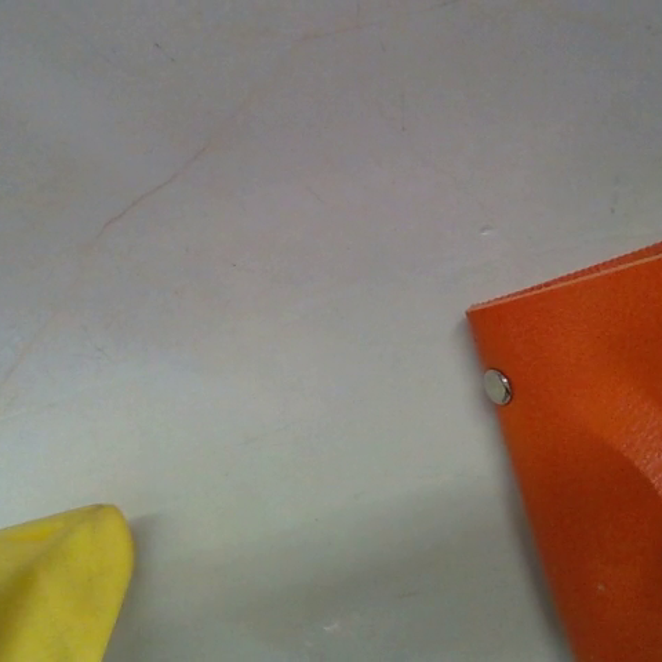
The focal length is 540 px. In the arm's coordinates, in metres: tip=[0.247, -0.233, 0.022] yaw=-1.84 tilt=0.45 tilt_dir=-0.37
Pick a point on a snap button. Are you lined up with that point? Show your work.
Snap button: at (499, 388)
Going straight down, the gripper lands at: (398, 516)
Error right in the picture ≈ 0.017 m
Error up in the picture ≈ 0.024 m
Picture right, in the arm's axes = (cos(yaw), sin(yaw)) = (cos(-1.84), sin(-1.84)) = (-0.266, -0.964)
Picture up, in the arm's axes = (-sin(yaw), cos(yaw)) = (0.964, -0.266)
Move = error right * picture right + error up * picture up = 0.017 * (-0.266, -0.964) + 0.024 * (0.964, -0.266) = (0.019, -0.023) m
Target = tip + move = (0.247, -0.233) + (0.019, -0.023) = (0.266, -0.256) m
Length of the move = sqrt(0.019^2 + (-0.023)^2) = 0.030 m
Lined up (within 0.02 m)? 0.030 >= 0.02, so no
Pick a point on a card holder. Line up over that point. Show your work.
Card holder: at (653, 415)
Going straight down, the gripper lands at: (398, 516)
Error right in the picture ≈ 0.042 m
Error up in the picture ≈ 0.020 m
Picture right, in the arm's axes = (cos(yaw), sin(yaw)) = (cos(-1.84), sin(-1.84)) = (-0.266, -0.964)
Picture up, in the arm's axes = (-sin(yaw), cos(yaw)) = (0.964, -0.266)
Move = error right * picture right + error up * picture up = 0.042 * (-0.266, -0.964) + 0.020 * (0.964, -0.266) = (0.008, -0.046) m
Target = tip + move = (0.247, -0.233) + (0.008, -0.046) = (0.255, -0.279) m
Length of the move = sqrt(0.008^2 + (-0.046)^2) = 0.047 m
Lined up before the move (within 0.02 m)? 0.047 >= 0.02, so no
